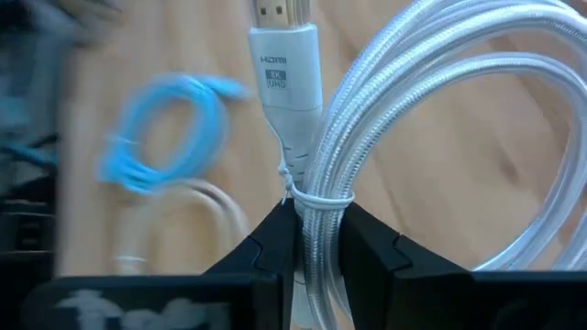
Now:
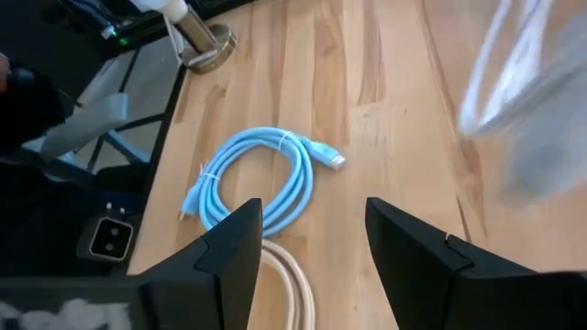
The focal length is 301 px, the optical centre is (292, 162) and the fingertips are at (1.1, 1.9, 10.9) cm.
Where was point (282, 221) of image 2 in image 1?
[208, 159]
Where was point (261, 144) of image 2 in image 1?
[173, 97]
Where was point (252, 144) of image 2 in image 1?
[164, 99]
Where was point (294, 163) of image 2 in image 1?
[206, 104]
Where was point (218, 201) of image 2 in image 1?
[137, 163]
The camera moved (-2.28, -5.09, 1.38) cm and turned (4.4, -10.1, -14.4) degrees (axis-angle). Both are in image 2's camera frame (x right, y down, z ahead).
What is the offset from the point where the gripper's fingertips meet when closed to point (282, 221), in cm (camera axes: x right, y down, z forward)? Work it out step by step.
In image 1: (208, 159)
Lens distortion: small
Without the rotation = (208, 159) rotated by (-4.4, 10.1, 14.4) degrees = (263, 168)
Shift in y = 168 - 221 = -53 px
Pixels from centre = 168 - 162 = 6 px
Depth = (focal length * move down - pixels from centre * move ahead) / shift = (301 * (-5.09) - 6 * 1.38) / (-53) = (-1532.09 - 8.28) / (-53) = -1540.37 / (-53) = 29.1 cm
Right of the camera = (x - centre x) * depth / focal length = (282 - 292) * 29.1 / 301 = -1.0 cm
Down from the camera = (y - centre y) * depth / focal length = (221 - 162) * 29.1 / 301 = 5.7 cm
Offset = (right, down, depth) - fingertips = (-1.0, 5.7, 29.1) - (1.1, 1.9, 10.9) = (-2.1, 3.8, 18.2) cm
Would the fingertips close on that exact spot? no
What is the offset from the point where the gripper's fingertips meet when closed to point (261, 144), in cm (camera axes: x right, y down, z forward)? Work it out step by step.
In image 1: (173, 97)
Lens distortion: small
Without the rotation = (173, 97) rotated by (-4.4, 10.1, 14.4) degrees = (247, 104)
Shift in y = 104 - 144 = -40 px
Pixels from centre = 104 - 162 = -58 px
Depth = (focal length * move down - pixels from centre * move ahead) / shift = (301 * (-5.09) - (-58) * 1.38) / (-40) = (-1532.09 - (-80.04)) / (-40) = -1452.05 / (-40) = 36.3 cm
Right of the camera = (x - centre x) * depth / focal length = (261 - 292) * 36.3 / 301 = -3.7 cm
Down from the camera = (y - centre y) * depth / focal length = (144 - 162) * 36.3 / 301 = -2.2 cm
Offset = (right, down, depth) - fingertips = (-3.7, -2.2, 36.3) - (1.1, 1.9, 10.9) = (-4.8, -4.1, 25.4) cm
Would the fingertips close on that exact spot? no
